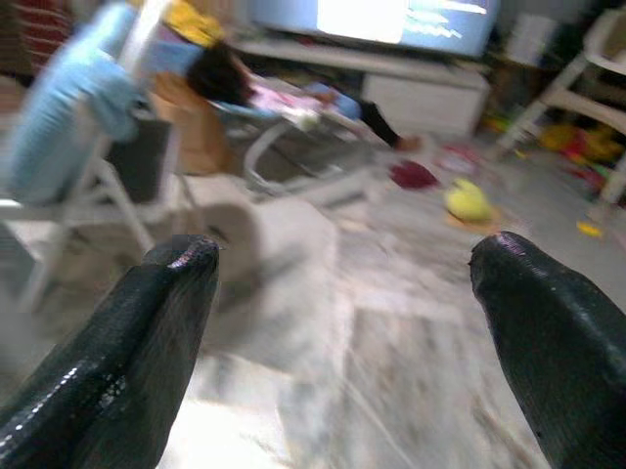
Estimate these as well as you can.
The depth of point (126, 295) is 7 cm.
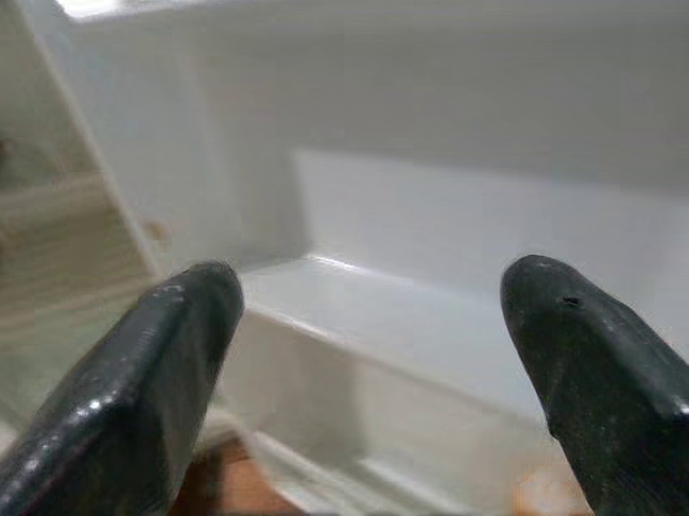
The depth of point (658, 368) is 6 cm.
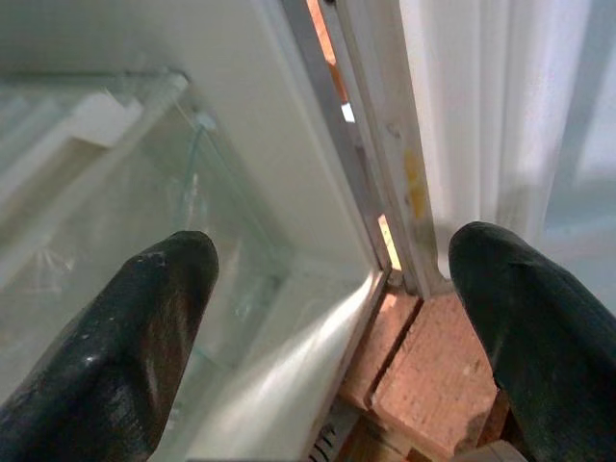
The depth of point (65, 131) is 20 cm.
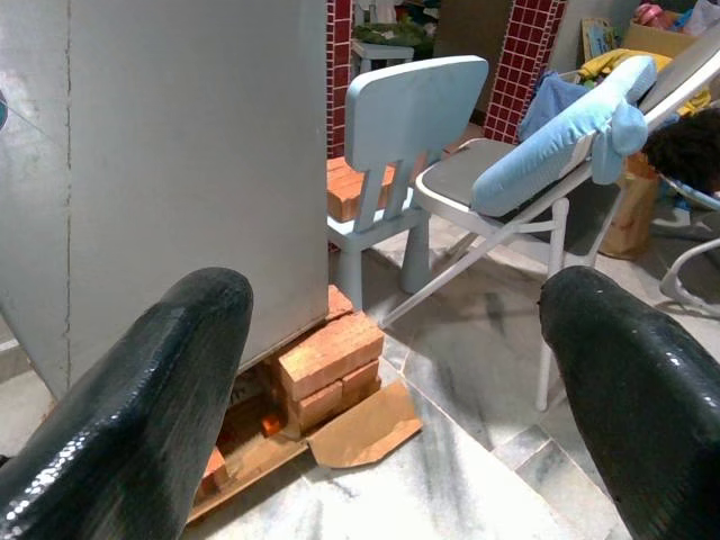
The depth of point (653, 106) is 65 cm.
